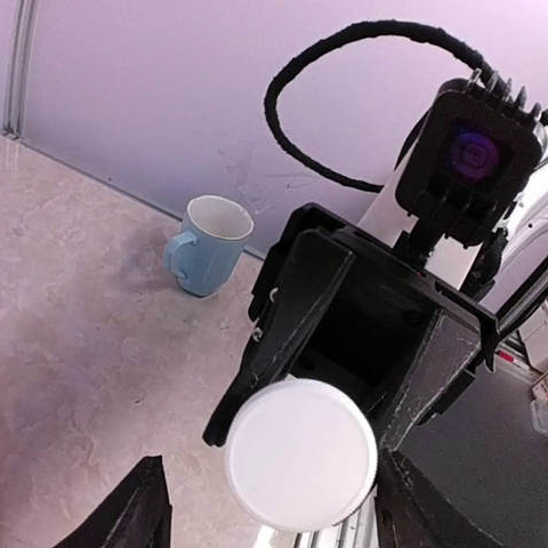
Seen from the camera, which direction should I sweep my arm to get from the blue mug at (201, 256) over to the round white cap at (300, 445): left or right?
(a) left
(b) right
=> b
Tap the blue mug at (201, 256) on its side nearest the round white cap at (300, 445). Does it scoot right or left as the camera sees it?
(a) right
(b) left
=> b
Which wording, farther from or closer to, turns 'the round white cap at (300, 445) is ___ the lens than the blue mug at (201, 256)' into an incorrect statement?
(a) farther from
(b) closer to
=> a
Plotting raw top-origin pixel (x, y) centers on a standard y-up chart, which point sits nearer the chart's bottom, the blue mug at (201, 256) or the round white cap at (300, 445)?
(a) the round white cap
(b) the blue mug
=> b
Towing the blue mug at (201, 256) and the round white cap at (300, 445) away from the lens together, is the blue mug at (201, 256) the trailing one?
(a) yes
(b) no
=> b
